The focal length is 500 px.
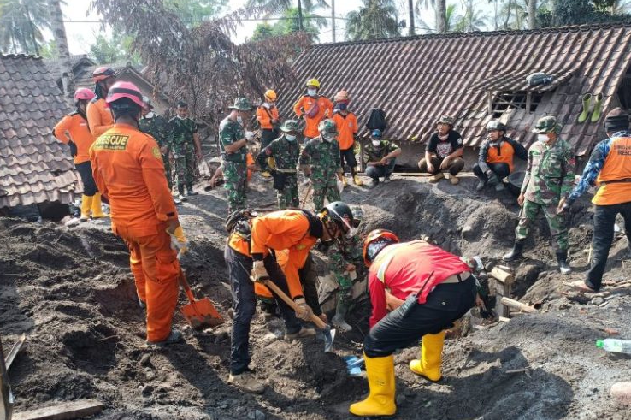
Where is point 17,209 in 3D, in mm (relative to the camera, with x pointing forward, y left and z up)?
(8285, 4932, 15)

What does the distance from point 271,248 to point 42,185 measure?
5.93 metres

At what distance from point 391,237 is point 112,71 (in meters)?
4.57

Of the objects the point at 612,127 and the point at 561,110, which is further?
the point at 561,110

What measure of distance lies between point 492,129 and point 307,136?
3.66m

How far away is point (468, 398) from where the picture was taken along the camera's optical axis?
4.13 metres

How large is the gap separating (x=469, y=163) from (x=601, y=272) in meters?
5.98

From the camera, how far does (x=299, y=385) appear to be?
4730 mm

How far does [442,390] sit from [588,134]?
7.68m

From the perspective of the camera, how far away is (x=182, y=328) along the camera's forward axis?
539cm

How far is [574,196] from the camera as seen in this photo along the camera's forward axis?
228 inches

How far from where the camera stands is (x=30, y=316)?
4.65m

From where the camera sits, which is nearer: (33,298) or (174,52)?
(33,298)

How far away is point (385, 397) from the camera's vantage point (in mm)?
4051

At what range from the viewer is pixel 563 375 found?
150 inches

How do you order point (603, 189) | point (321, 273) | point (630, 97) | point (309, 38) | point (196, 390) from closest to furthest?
point (196, 390)
point (603, 189)
point (321, 273)
point (630, 97)
point (309, 38)

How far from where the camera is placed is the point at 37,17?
124 ft

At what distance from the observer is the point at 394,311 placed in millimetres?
3917

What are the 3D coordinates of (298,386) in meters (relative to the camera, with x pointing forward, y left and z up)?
(4.71, 0.16, -1.66)

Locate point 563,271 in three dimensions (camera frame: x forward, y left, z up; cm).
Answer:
(656, -328, -81)

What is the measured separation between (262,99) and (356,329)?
31.4ft

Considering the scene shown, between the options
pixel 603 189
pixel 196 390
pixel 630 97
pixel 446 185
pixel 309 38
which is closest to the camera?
pixel 196 390

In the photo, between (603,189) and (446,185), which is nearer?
(603,189)
